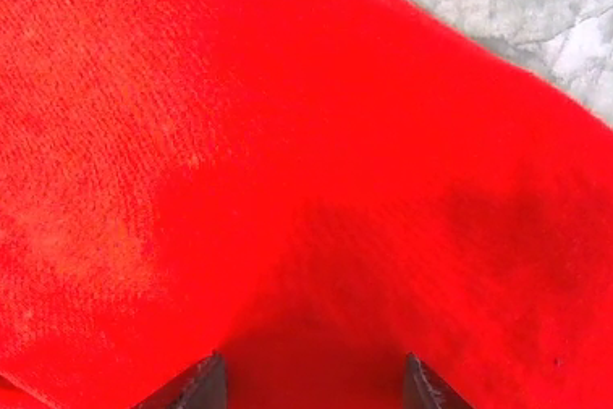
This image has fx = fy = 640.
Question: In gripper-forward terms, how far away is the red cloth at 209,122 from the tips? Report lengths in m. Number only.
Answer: 0.027

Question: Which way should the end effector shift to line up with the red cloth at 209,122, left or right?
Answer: left

